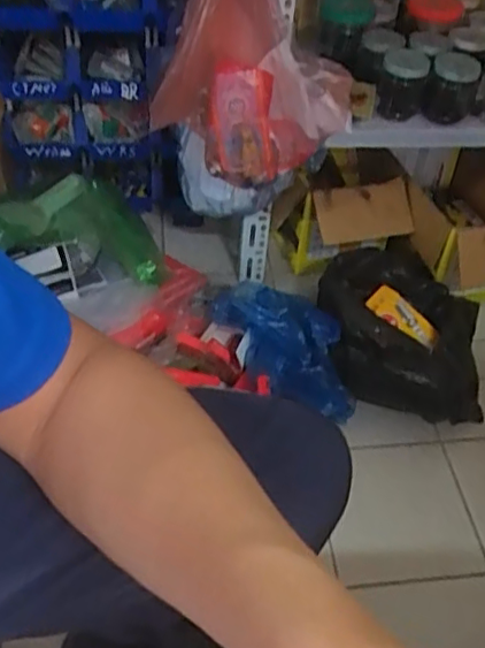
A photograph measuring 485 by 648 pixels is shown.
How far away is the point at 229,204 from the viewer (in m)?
1.00

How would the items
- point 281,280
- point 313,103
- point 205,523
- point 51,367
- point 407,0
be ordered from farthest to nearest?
point 281,280, point 407,0, point 313,103, point 51,367, point 205,523

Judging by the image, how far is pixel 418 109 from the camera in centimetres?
99.1

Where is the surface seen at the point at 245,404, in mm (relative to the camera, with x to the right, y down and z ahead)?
(2, 53, 440)

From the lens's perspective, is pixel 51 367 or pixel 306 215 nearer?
pixel 51 367

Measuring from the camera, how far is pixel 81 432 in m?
0.32

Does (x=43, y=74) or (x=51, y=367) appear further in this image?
(x=43, y=74)

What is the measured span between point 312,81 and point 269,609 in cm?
68.2

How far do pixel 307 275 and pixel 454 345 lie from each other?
0.29 metres

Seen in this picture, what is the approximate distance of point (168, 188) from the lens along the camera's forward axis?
1251 mm

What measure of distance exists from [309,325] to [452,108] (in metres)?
0.40

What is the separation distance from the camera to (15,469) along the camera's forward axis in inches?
16.02

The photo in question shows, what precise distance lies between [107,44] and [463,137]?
0.60 meters

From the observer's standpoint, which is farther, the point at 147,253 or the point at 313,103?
the point at 147,253

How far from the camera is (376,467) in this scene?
942 mm

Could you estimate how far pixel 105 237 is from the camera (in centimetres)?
103.0

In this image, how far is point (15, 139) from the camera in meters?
1.14

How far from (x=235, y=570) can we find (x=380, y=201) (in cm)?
90.5

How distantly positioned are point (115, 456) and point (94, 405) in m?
0.03

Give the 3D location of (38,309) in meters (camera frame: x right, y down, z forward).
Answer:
(-0.098, -0.007, 0.319)

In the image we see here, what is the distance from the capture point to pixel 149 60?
1.08 meters

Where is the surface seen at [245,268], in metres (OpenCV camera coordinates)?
(0.005, -0.096, 1.143)

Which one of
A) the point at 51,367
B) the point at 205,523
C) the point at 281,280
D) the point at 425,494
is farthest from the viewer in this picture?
the point at 281,280
